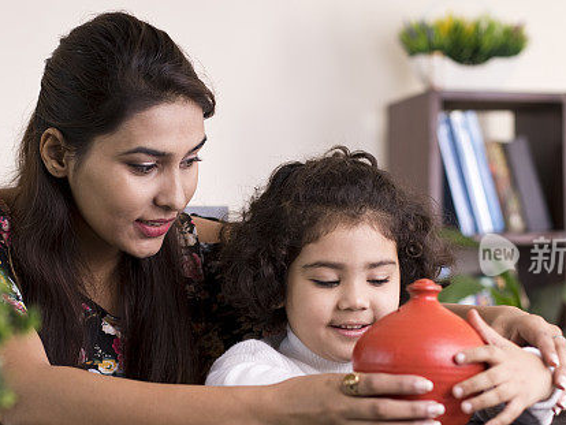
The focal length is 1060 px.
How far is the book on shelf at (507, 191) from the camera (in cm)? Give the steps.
Endpoints: (498, 141), (511, 233)
Real span: about 28.5 cm
Apparent span = sqrt((511 - 498)^2 + (233 - 141)^2) = 93 px
Depth = focal length * real span / apparent span = 1060 * 28.5 / 93 = 324.8 cm
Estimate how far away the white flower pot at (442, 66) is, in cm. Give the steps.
Endpoints: (414, 71), (516, 57)
Real span: about 31.3 cm
Apparent span = sqrt((516 - 414)^2 + (71 - 57)^2) = 103 px
Depth = focal length * real span / apparent span = 1060 * 31.3 / 103 = 322.1 cm
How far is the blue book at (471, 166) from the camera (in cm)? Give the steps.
Endpoints: (464, 112), (485, 234)
Real span: about 37.0 cm
Apparent span = sqrt((485 - 464)^2 + (234 - 112)^2) = 124 px
Depth = focal length * real span / apparent span = 1060 * 37.0 / 124 = 316.3 cm
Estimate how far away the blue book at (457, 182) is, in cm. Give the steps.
Endpoints: (439, 115), (469, 236)
Real span: about 37.0 cm
Apparent span = sqrt((469 - 439)^2 + (236 - 115)^2) = 125 px
Depth = focal length * real span / apparent span = 1060 * 37.0 / 125 = 313.8 cm
